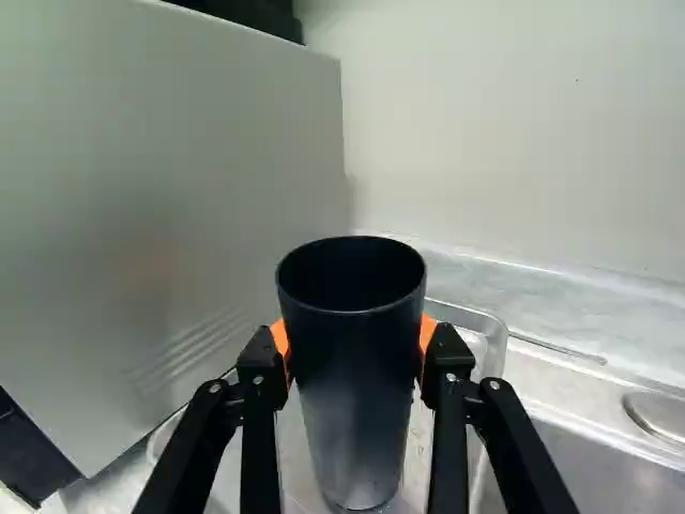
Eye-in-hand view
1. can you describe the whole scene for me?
a black gripper with orange pads has hold of a tall, dark, open-topped cup in the middle of the view. below and behind it is a shiny metal counter with a rimmed, shallow-looking area. a big smooth grey panel stands on the left and a plain pale wall fills the back.
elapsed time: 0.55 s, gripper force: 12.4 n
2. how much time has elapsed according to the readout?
the elapsed time is 0.55 s.
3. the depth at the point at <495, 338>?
approximately 12.5 inches
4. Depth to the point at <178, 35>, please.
approximately 6.4 inches
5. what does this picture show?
a two-fingered gripper holding a tall dark cup over a shiny metal surface.
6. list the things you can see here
black cup, gripper fingers, metal panel, metal counter, pale wall
